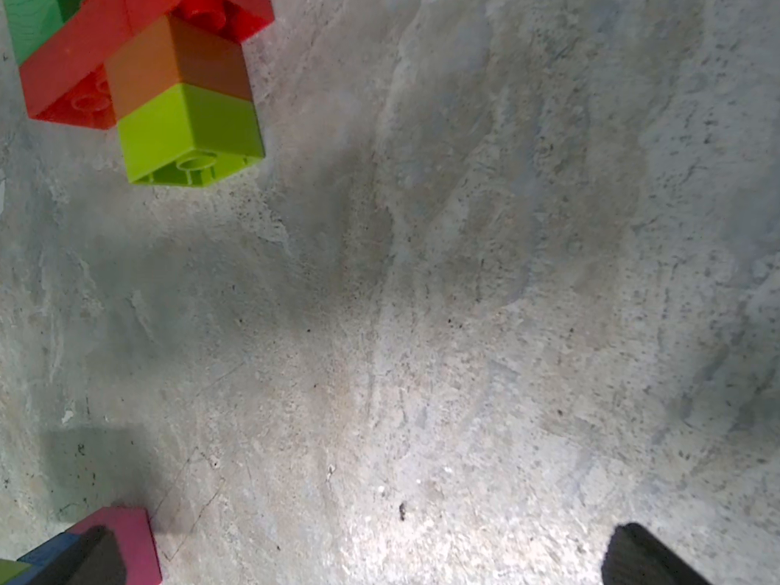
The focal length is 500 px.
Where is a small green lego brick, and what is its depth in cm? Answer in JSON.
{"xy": [188, 138], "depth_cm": 14.7}
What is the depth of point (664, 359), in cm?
11.9
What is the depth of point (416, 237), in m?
0.148
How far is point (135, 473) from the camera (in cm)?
21.9
